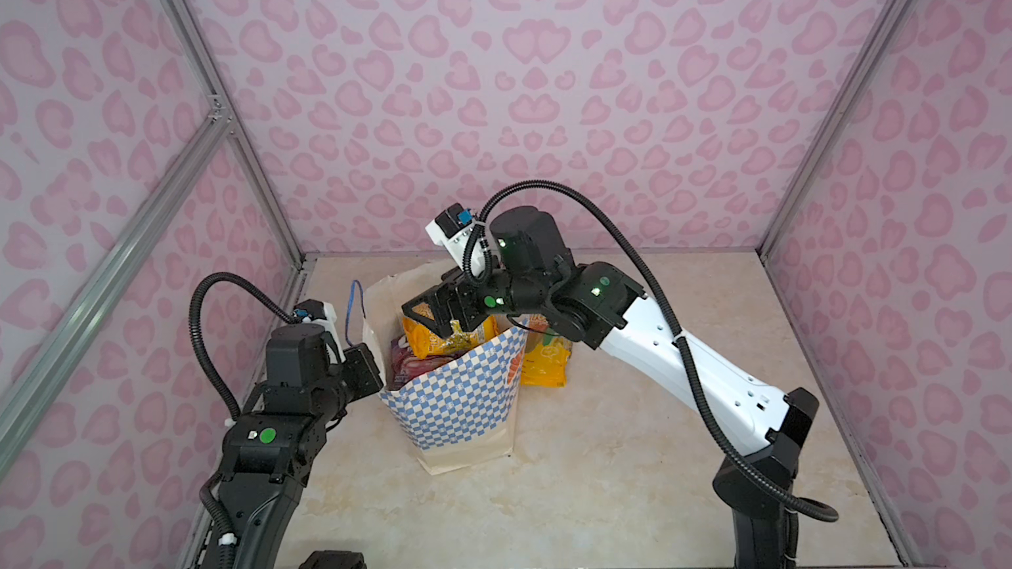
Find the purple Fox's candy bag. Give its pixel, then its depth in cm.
(404, 366), 86.9 cm
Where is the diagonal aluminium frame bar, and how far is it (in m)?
(13, 415), 0.525 m
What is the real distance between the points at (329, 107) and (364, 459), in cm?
68.1
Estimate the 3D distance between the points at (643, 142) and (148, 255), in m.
0.914
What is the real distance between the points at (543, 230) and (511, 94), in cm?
55.4
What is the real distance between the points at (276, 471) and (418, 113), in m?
0.744
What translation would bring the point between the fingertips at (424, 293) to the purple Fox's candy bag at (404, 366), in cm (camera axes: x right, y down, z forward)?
-6.7, 12.8, 19.2
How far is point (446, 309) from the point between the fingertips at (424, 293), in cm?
9.5
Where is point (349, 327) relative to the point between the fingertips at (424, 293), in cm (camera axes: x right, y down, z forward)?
-10.6, 4.7, 0.8
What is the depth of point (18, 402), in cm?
53.7
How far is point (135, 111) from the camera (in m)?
0.745
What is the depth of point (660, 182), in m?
1.116
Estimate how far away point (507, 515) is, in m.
0.837
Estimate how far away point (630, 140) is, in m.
1.041
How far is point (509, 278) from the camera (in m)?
0.577
